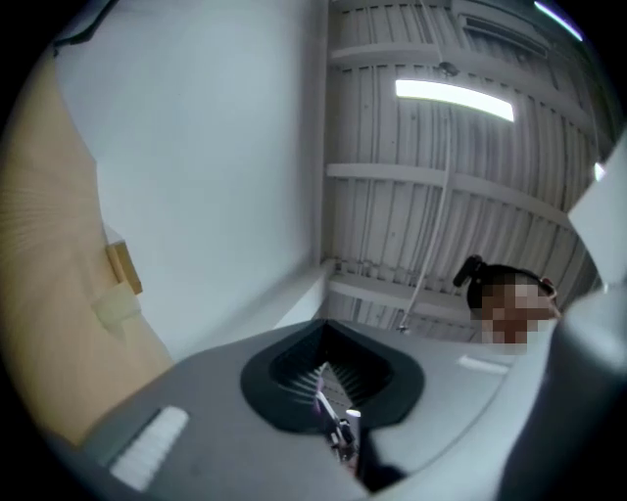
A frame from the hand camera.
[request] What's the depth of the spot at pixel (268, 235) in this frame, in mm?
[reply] About 1177 millimetres
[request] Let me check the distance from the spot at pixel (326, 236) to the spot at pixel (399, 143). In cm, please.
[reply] About 144.5 centimetres
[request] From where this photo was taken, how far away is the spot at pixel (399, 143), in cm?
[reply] About 134.1 centimetres
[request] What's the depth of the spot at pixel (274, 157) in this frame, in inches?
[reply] About 40.9 inches
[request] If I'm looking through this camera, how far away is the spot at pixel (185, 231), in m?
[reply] About 0.608 metres
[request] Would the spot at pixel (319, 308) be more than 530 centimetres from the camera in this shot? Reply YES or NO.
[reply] NO
